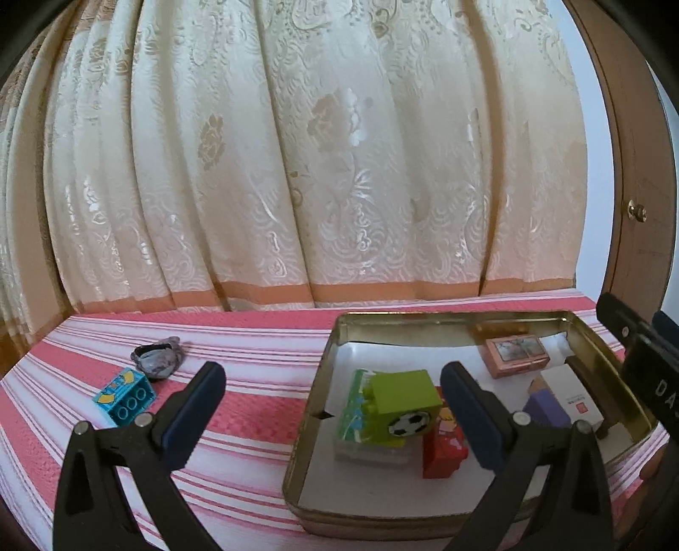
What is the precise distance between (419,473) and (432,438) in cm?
3.0

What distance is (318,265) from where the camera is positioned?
0.37 m

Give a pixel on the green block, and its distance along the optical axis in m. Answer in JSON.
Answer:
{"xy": [403, 403], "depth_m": 0.132}

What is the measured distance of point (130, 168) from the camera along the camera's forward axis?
0.917ft

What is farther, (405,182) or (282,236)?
(282,236)

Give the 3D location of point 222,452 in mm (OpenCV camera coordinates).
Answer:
(-88, 131, 165)

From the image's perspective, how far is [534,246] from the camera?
33.8 centimetres

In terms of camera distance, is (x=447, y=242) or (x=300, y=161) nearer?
(x=300, y=161)

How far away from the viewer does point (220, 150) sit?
29.7 centimetres

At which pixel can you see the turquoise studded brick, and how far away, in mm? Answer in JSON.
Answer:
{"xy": [124, 396], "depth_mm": 174}

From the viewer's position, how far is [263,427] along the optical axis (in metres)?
0.19

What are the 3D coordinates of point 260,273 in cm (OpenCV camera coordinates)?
(-10.5, -2.4, 37.2)

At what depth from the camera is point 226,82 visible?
0.787 ft

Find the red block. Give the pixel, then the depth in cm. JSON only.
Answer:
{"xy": [443, 449], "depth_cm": 12.3}

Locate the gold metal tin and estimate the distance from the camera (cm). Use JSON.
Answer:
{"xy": [450, 316], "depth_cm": 25.0}

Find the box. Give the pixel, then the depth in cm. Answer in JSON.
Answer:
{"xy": [352, 407], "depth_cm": 16.8}

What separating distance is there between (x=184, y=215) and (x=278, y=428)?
0.32 metres

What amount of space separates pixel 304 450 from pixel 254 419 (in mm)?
83

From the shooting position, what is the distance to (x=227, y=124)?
26.9 centimetres

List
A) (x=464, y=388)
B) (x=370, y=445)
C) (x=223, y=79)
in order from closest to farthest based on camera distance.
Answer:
1. (x=464, y=388)
2. (x=370, y=445)
3. (x=223, y=79)

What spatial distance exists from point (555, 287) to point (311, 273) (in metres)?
0.47

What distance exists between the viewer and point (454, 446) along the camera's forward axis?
0.12 m
